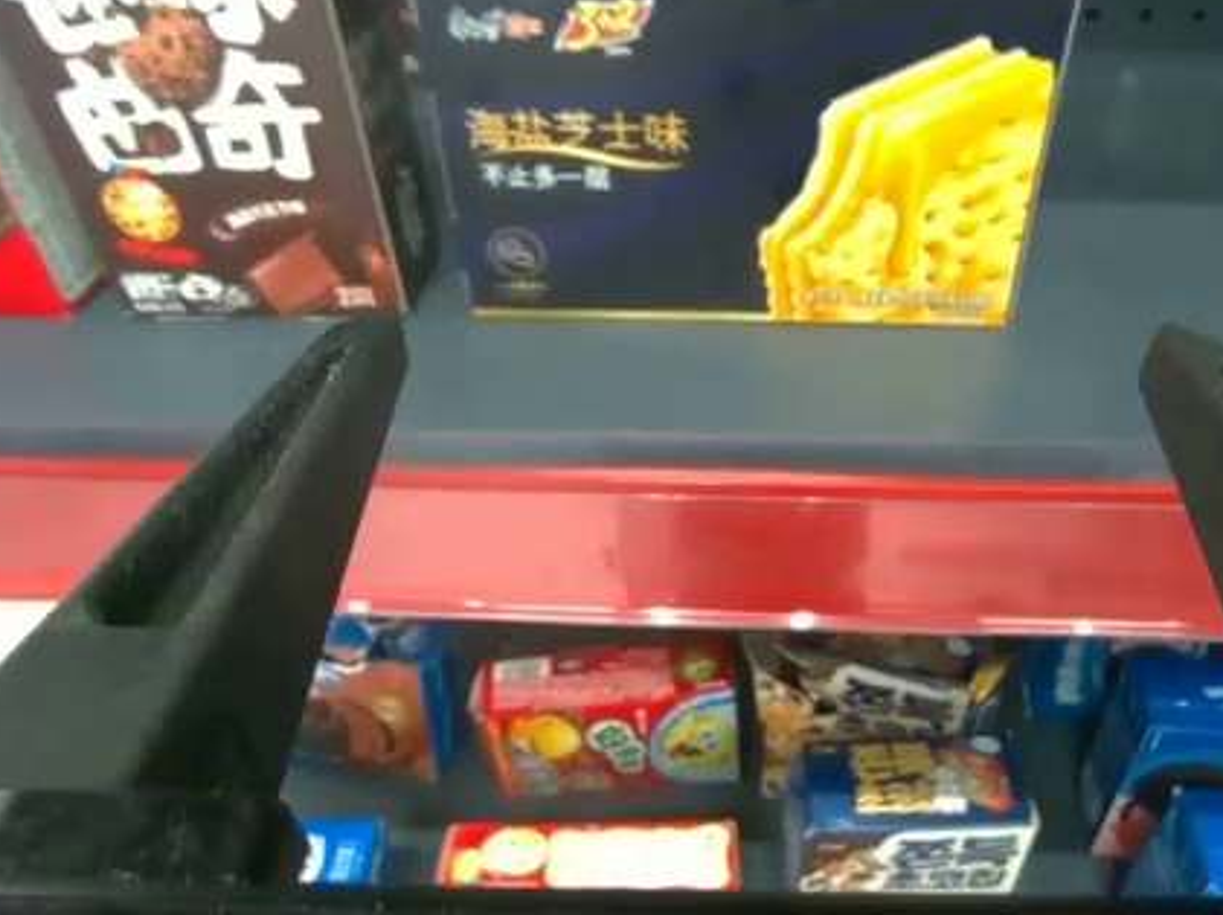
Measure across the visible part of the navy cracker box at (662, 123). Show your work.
Real size ≈ 15.7 cm
Opposite edges: (437, 123), (1050, 123)
Size in the image = 1050 − 437 = 613 px
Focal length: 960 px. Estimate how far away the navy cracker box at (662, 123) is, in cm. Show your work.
Depth = focal length × real size / size in the image = 960 × 15.7 / 613 = 24.6 cm
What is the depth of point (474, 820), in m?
0.589
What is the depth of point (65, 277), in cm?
27.6
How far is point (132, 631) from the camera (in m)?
0.077
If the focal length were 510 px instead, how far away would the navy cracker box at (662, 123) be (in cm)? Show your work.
Depth = focal length × real size / size in the image = 510 × 15.7 / 613 = 13.1 cm
